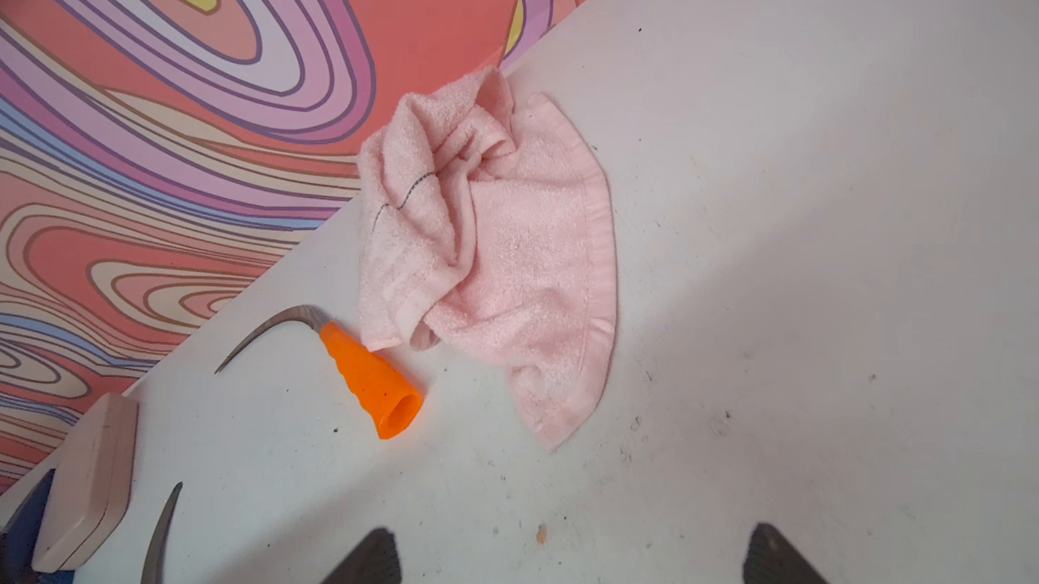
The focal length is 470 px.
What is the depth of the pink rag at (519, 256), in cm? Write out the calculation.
Physical size ≈ 16.4 cm
Edges: (362, 255), (615, 258)
Apparent size = √((615 − 362)² + (258 − 255)²) = 253 px
Distance = focal length × physical size / apparent size = 470 × 16.4 / 253 = 30.5 cm
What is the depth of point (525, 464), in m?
0.239
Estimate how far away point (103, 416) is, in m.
0.475
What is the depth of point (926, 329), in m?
0.178
